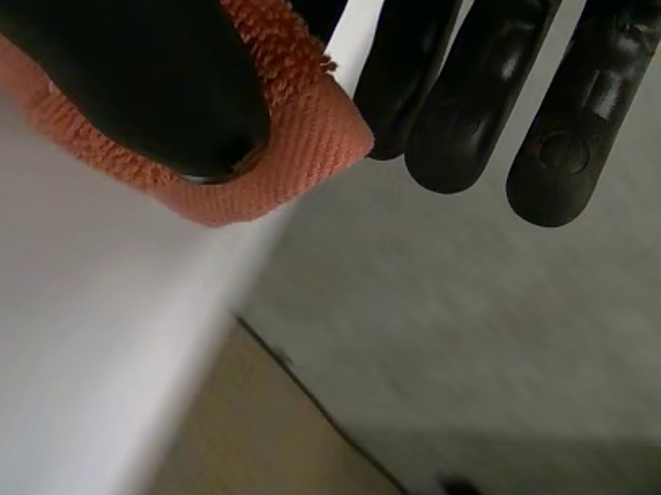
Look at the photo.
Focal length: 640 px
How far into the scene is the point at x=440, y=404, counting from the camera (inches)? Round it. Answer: 45
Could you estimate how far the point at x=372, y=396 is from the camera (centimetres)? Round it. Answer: 119
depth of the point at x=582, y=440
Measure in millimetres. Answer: 1090
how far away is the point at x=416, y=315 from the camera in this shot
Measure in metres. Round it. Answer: 1.01
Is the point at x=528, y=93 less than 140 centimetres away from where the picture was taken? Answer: yes
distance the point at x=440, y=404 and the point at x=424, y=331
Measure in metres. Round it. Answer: 0.19
